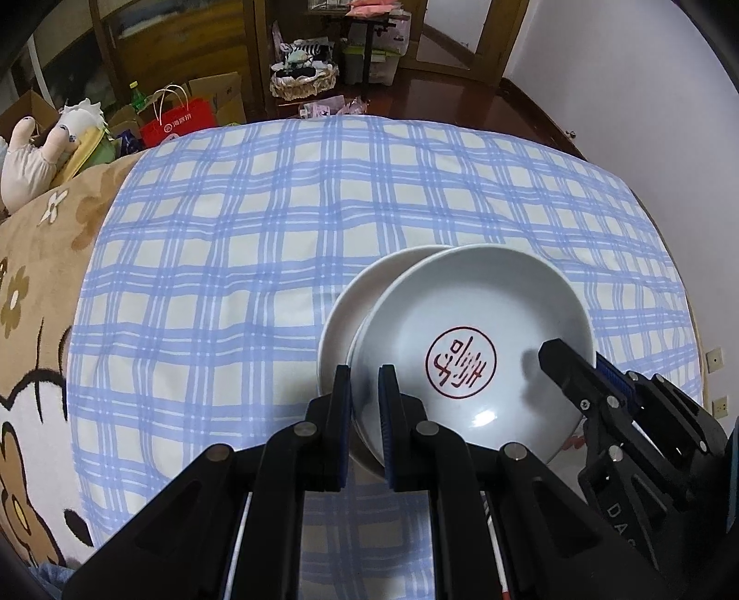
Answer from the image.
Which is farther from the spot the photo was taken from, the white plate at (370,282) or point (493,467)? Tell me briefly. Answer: It's the white plate at (370,282).
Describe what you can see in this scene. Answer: Black gripper jaws reach over a table with a blue and white checked cloth, where a white dish with a red round mark is tilted over another white dish. Behind the table are a shopping bag, cardboard boxes, a basket and wooden furniture on a dark floor. A tan blanket with flower patterns and a soft toy are on the left.
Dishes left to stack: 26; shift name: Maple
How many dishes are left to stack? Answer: 26 dishes
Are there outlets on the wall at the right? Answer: Yes, there are.
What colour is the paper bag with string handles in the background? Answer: The paper bag is red.
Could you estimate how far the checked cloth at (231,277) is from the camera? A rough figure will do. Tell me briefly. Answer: It's about 21 centimetres away.
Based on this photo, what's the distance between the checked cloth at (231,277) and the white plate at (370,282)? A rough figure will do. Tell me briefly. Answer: It's about 12 centimetres.
